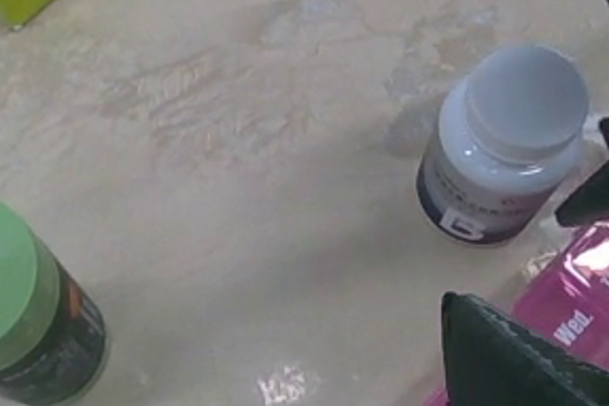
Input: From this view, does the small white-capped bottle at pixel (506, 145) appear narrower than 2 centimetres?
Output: No.
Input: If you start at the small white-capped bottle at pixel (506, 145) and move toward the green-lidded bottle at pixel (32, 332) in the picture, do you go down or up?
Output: down
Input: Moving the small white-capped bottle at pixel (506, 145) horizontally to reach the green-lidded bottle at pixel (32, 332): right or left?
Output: left
